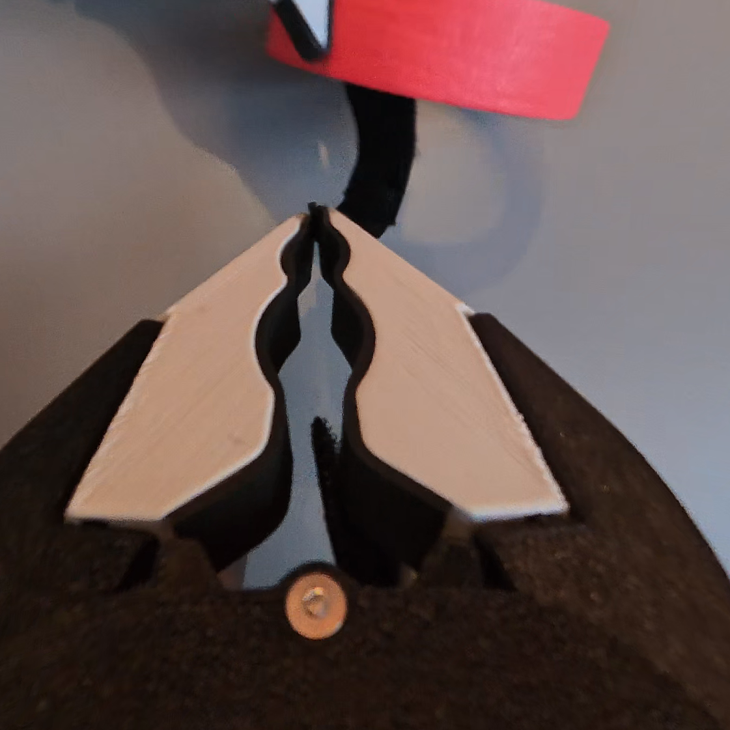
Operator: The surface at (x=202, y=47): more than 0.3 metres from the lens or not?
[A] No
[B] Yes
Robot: A
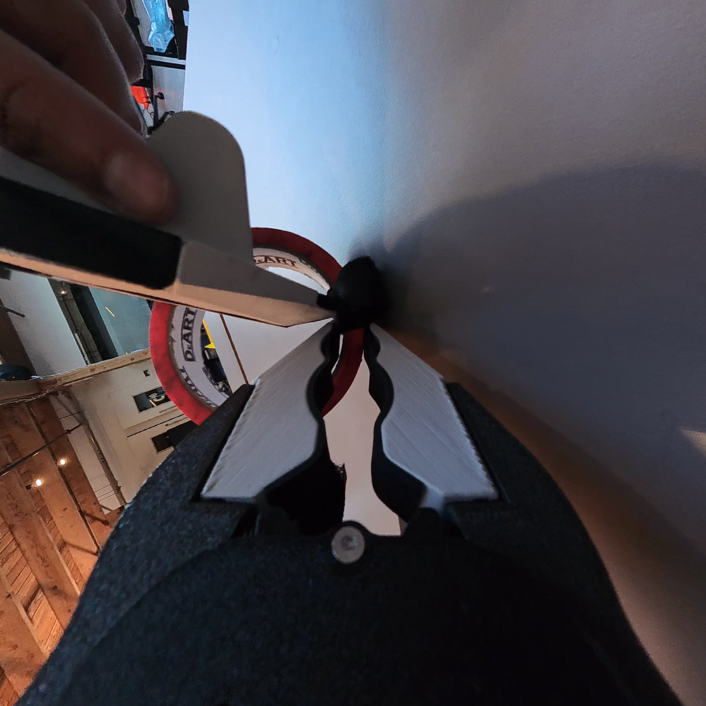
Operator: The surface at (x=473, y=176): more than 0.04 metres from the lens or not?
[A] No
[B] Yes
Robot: B
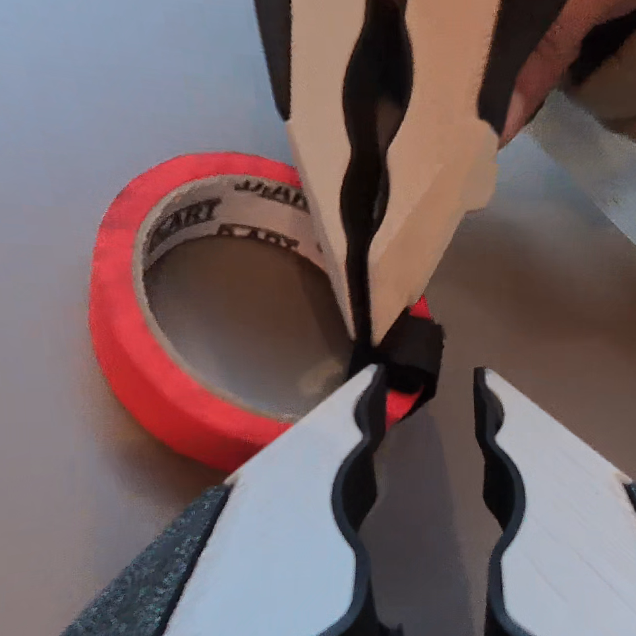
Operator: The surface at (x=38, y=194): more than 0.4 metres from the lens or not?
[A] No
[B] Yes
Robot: A
